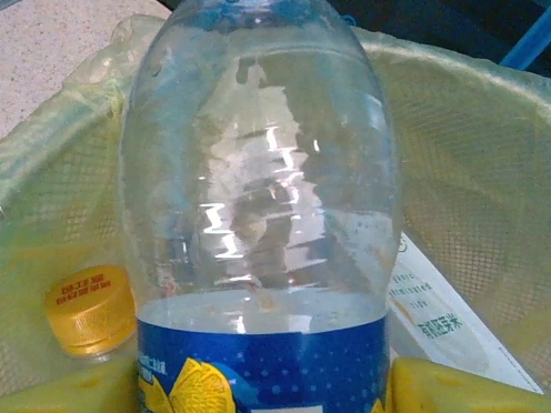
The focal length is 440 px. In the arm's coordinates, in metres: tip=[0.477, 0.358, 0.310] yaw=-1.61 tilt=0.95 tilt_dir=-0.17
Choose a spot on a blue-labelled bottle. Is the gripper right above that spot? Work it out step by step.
Blue-labelled bottle: pixel (257, 225)
Spot straight below the gripper: (264, 380)
Gap right in the image ≈ -0.006 m
Gap up in the image ≈ 0.024 m
Image right, in the arm's axes = (cos(yaw), sin(yaw)) = (cos(-1.61), sin(-1.61)) = (-0.039, -0.999)
Image up, in the arm's axes = (-sin(yaw), cos(yaw)) = (0.999, -0.039)
Move = gap right * image right + gap up * image up = -0.006 * (-0.039, -0.999) + 0.024 * (0.999, -0.039) = (0.024, 0.005) m
Goal = tip + move = (0.477, 0.358) + (0.024, 0.005) = (0.501, 0.363) m
Length of the move = sqrt(0.024^2 + 0.005^2) = 0.025 m
Lined up (within 0.02 m)? 0.025 >= 0.02, so no
